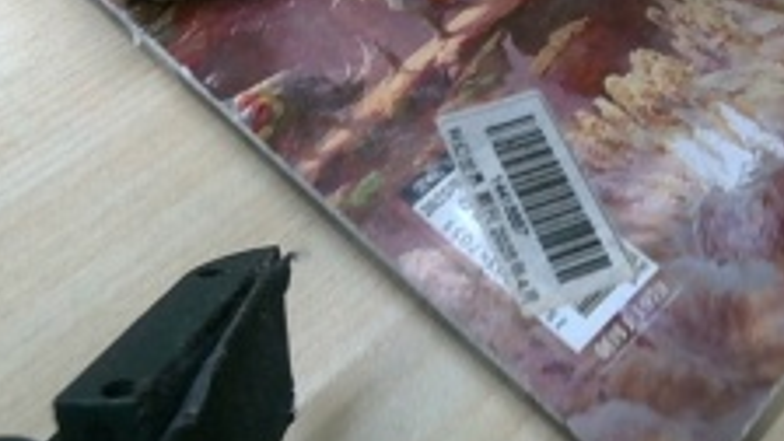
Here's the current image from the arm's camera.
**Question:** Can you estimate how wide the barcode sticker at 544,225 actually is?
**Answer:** 1.9 centimetres or so.

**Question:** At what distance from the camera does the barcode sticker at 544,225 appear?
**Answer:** Approximately 12.2 centimetres.

